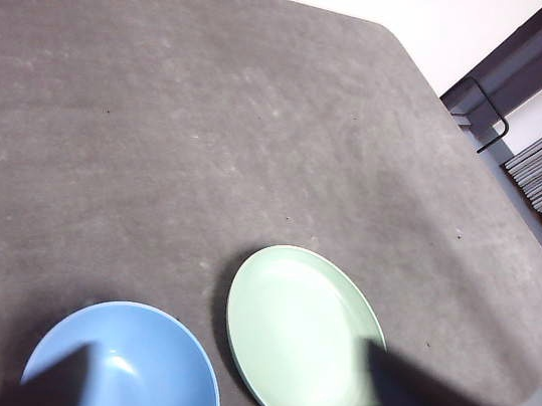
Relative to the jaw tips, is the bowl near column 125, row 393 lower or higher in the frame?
lower
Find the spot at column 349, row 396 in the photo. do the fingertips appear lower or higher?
higher
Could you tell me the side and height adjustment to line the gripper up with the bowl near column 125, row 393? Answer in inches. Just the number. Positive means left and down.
(3.2, 6.3)
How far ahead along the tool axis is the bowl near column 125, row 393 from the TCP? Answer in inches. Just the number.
7.2
